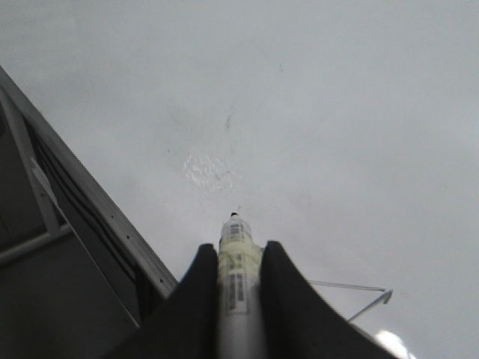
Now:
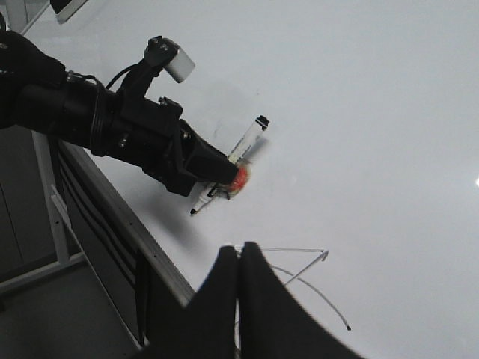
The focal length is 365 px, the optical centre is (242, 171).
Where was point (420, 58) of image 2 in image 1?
out of view
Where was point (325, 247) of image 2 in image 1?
[388, 287]
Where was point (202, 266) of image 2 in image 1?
hidden
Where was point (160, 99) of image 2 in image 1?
moved
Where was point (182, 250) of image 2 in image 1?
hidden
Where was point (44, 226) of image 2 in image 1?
[28, 199]
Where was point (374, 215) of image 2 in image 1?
[454, 246]
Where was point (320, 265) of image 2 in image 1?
[382, 308]
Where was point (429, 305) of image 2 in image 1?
out of view
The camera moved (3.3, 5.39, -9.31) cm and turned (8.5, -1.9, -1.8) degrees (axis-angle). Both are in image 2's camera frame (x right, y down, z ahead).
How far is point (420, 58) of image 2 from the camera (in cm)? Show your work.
In image 1: out of view, so can't triangulate
Depth by eye ~ 36.8 cm
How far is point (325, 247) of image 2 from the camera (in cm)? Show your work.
In image 1: (388, 287)
Lens distortion: small
With the camera's turn undone = (388, 287) rotated by (-8.5, 1.9, 1.8) degrees = (407, 358)
Disparity in y = 358 - 247 = 111 px
Pixels from centre = 358 - 171 = 187 px
Depth = (focal length * move down - pixels from centre * move ahead) / disparity = (365 * 5.39 - 187 * (-9.31)) / 111 = (1967.35 - (-1740.97)) / 111 = 3708.32 / 111 = 33.4 cm
